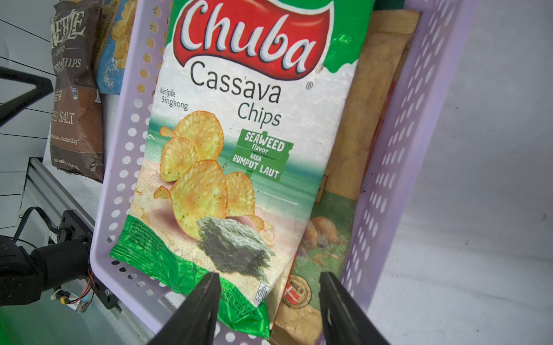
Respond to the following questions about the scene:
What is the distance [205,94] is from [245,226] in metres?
0.109

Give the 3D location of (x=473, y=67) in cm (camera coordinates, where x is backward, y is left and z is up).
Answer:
(-15.2, -16.2, 7.8)

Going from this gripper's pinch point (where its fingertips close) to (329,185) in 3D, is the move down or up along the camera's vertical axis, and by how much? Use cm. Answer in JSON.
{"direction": "up", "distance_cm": 4.2}

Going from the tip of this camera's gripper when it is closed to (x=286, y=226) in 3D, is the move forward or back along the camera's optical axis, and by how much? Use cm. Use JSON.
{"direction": "forward", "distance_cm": 4.6}

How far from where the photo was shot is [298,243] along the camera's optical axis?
14.1 centimetres

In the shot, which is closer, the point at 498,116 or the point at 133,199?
the point at 498,116

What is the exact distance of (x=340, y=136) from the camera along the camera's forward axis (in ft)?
0.480

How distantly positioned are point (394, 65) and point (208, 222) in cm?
18.9

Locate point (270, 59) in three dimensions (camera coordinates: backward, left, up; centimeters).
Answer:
(-14.6, -0.1, 7.9)

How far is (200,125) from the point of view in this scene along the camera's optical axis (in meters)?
0.168

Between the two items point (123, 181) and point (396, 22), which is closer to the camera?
point (396, 22)

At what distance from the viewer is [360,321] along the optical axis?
0.212 ft

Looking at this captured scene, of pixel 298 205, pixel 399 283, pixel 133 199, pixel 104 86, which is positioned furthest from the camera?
pixel 104 86

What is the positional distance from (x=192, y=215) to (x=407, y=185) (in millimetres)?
157

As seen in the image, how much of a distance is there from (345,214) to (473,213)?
0.335 ft

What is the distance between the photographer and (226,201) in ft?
0.514

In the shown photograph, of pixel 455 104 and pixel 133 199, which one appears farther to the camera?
pixel 133 199

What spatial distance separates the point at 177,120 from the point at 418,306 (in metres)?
0.259

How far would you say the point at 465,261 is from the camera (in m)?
0.153

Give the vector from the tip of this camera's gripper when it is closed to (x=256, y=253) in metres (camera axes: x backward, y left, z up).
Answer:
(-0.056, 0.011, -0.008)

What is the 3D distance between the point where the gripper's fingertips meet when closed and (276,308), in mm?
75

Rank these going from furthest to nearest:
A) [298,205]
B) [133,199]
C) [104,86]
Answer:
[104,86], [133,199], [298,205]

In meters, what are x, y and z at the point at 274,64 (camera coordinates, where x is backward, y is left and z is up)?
(-0.145, -0.004, 0.076)

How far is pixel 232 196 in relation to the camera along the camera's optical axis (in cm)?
15.5

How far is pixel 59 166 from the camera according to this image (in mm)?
379

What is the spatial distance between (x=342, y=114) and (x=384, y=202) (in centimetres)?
6.6

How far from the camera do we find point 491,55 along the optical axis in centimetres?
14.9
